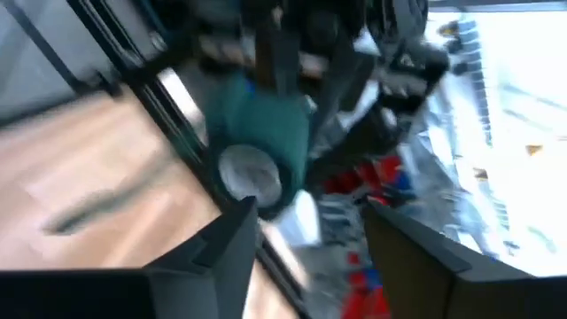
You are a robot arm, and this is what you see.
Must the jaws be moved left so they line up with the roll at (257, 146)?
yes

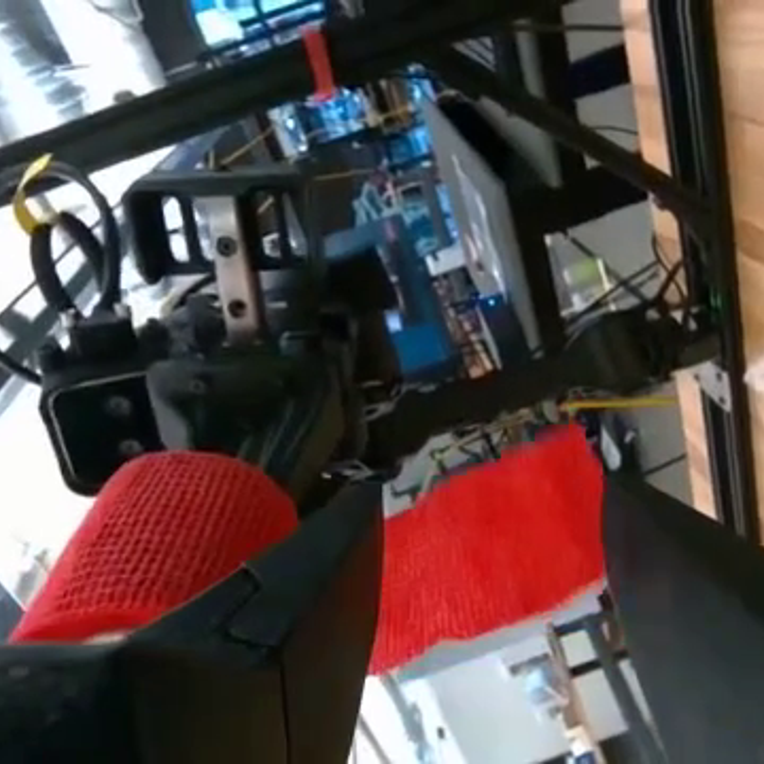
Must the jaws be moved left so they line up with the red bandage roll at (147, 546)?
yes

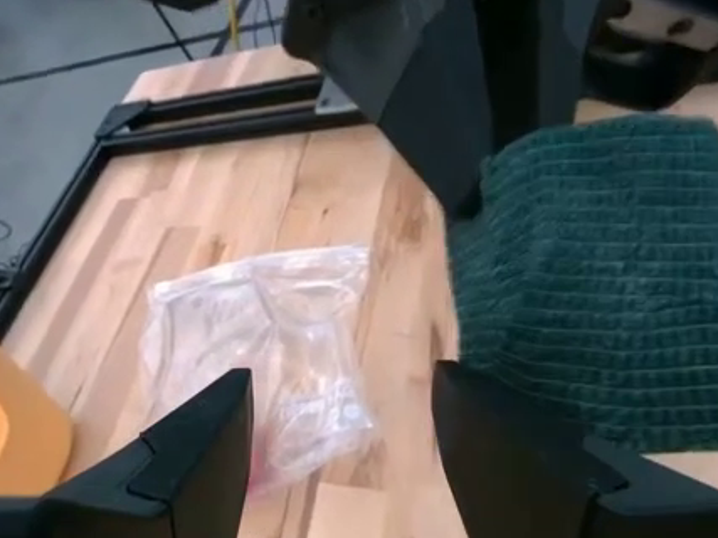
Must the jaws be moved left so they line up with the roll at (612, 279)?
no

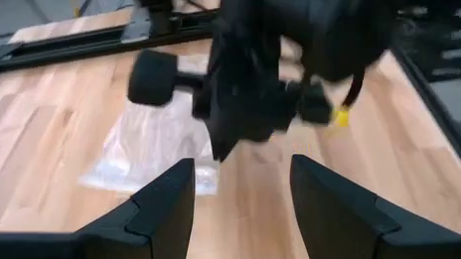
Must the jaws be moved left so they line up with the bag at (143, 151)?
yes

